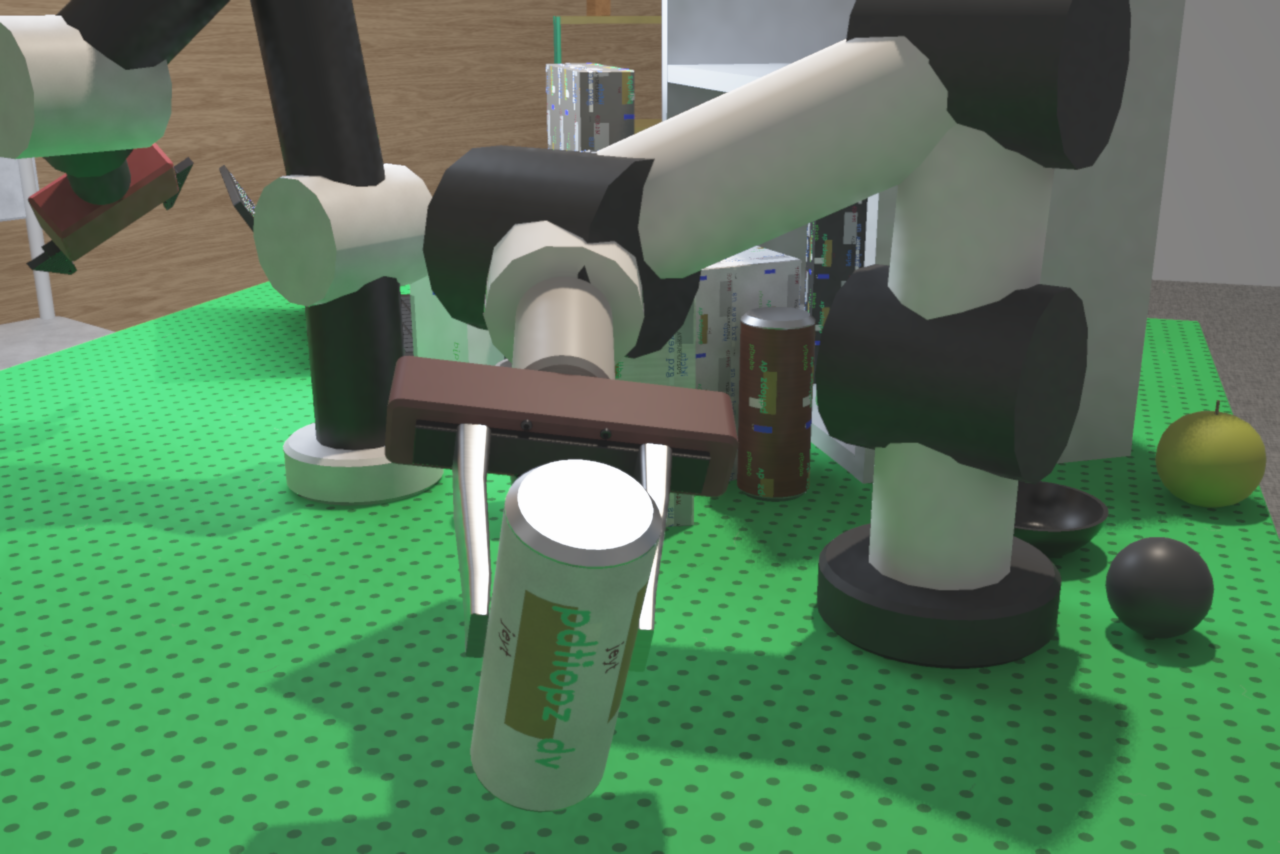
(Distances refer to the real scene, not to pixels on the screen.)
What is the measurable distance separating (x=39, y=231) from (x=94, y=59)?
195.7cm

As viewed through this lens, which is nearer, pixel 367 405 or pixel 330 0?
pixel 330 0

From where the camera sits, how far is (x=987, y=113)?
0.63m

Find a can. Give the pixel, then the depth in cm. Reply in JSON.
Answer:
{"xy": [775, 403], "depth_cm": 90.3}

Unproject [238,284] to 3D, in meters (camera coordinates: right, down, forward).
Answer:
(-1.090, -0.387, 3.488)

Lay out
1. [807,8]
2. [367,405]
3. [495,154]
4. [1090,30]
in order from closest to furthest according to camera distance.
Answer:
[1090,30] < [495,154] < [367,405] < [807,8]

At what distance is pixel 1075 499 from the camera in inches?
34.04

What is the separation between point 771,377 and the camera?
2.946 ft

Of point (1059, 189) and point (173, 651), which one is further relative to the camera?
point (1059, 189)

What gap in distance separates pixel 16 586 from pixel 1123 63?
0.71 m

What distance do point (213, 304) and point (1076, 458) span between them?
1.04 m

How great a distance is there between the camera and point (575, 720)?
45.3cm

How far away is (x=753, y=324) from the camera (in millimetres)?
895

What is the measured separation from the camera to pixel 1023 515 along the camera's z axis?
878 mm

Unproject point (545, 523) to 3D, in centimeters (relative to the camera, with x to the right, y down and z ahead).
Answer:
(-3.1, 3.1, 41.5)

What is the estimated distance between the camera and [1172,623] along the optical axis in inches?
27.61

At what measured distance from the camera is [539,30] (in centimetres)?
416.4

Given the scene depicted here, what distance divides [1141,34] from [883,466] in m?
0.43
